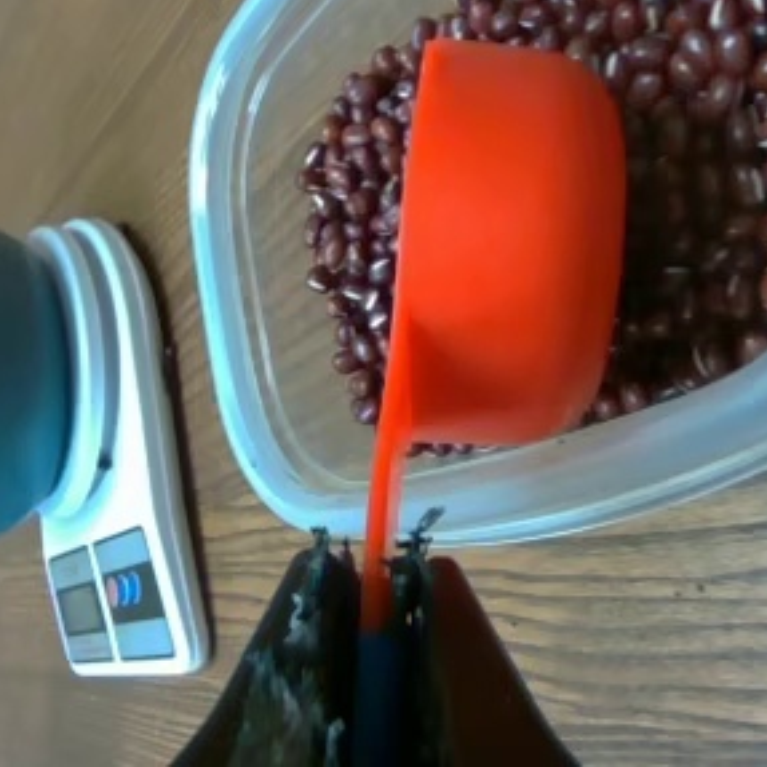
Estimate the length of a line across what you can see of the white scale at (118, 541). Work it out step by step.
True size ≈ 20.9 cm
Edges: (65, 221), (139, 675)
Size in pixels = √((139 - 65)² + (675 - 221)²) = 460 px
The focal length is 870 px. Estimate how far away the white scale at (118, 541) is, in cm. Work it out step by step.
Depth = focal length · true size / size in pixels = 870 · 20.9 / 460 = 39.5 cm
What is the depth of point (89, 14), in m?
0.491
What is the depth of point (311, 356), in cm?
20.1
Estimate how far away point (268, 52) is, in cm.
19.0
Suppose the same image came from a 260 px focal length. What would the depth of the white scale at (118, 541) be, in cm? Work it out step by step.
Depth = focal length · true size / size in pixels = 260 · 20.9 / 460 = 11.8 cm
